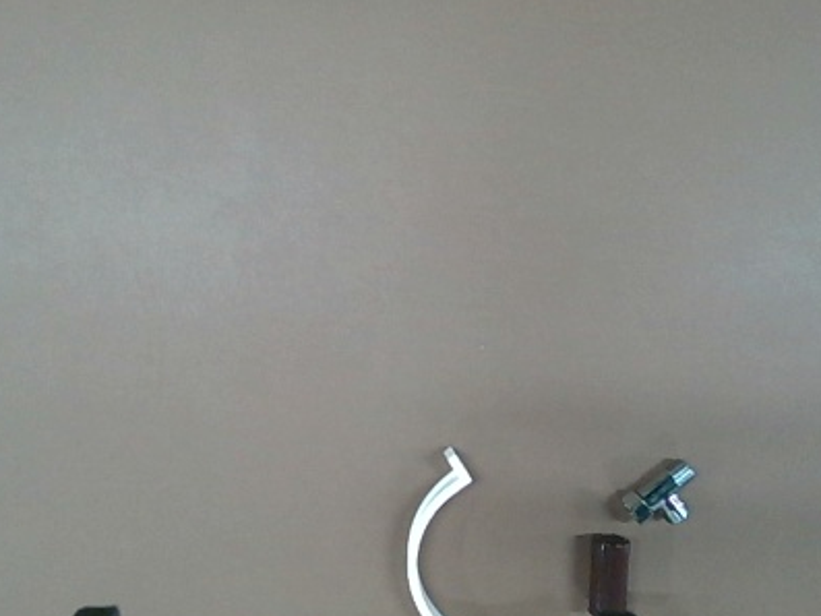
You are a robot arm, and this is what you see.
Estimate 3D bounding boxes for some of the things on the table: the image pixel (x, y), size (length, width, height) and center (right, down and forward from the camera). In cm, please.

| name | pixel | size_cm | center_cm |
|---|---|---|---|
| silver metal connector | [656, 493] | [5.9, 4.1, 2.1] | [19.8, 14.9, 62.2] |

